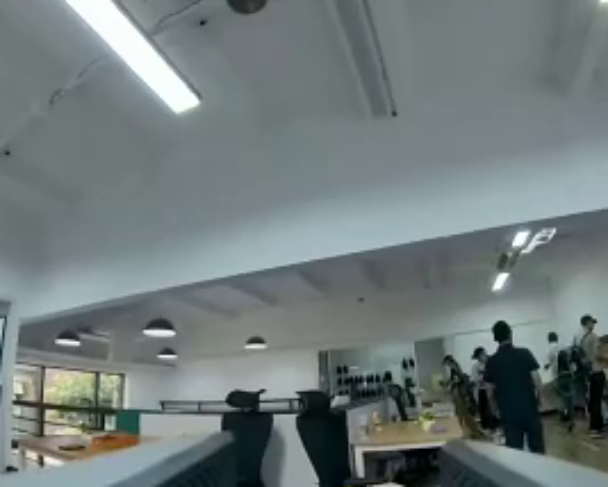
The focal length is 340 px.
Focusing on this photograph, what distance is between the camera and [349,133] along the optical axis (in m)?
3.030

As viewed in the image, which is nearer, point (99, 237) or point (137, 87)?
point (137, 87)

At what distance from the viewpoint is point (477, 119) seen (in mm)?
2602

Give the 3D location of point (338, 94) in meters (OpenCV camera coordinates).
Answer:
(0.287, -1.334, 2.942)

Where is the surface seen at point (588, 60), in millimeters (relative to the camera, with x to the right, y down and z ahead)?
(2118, -1458, 1957)

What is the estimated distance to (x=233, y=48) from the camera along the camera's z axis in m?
2.529

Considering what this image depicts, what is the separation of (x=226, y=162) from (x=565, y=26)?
10.727 feet

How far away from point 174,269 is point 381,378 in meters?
3.157

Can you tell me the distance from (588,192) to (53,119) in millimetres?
4822

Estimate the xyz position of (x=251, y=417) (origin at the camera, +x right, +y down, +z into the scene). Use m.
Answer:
(-0.392, 1.232, 2.263)

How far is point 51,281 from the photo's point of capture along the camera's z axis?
4.208 metres

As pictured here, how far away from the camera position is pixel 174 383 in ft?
17.673

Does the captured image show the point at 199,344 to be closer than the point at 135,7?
No

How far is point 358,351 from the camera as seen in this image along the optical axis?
15.743 ft

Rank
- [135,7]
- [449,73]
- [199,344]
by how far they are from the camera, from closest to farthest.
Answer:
[135,7]
[449,73]
[199,344]

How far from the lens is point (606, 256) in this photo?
13.041 ft

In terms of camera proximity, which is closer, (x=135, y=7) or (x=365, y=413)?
(x=135, y=7)

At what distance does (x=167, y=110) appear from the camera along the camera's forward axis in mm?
3121

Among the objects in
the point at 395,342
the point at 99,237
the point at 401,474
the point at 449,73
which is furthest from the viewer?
the point at 395,342

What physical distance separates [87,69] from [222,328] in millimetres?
4216

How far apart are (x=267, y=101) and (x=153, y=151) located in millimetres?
1470

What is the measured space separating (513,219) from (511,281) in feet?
9.162

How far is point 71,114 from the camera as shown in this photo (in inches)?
119.42
